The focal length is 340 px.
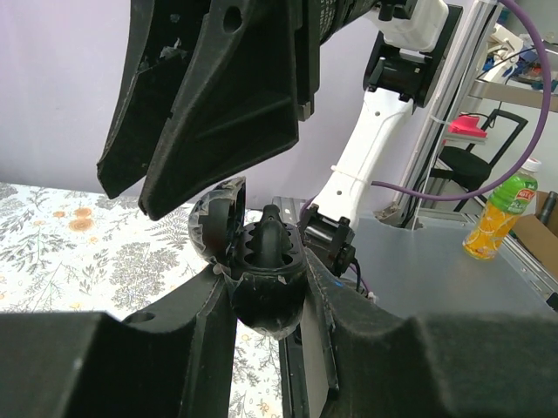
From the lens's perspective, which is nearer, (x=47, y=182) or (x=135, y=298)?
(x=135, y=298)

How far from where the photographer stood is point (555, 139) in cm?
201.7

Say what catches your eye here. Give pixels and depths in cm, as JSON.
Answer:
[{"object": "case", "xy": [264, 270], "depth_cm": 10.1}]

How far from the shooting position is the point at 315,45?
155 millimetres

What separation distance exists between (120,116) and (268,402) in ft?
1.185

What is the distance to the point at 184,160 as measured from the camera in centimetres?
13.7

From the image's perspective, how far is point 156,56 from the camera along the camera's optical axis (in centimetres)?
14.9

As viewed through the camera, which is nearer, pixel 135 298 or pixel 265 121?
pixel 265 121

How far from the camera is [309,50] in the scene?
6.01 inches

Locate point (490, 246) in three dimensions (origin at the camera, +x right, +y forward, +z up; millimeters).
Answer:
(444, 689, -71)

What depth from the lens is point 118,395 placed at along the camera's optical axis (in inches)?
1.18

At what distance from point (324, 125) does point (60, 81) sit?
0.508 meters

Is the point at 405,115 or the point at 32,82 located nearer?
the point at 405,115

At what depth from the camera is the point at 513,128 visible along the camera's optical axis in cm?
171.4

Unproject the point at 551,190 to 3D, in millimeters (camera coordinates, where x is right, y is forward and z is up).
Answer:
(1704, 2061, 134)

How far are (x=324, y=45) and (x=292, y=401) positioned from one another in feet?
1.882

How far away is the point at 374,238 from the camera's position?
723 mm

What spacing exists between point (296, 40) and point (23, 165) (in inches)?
30.23
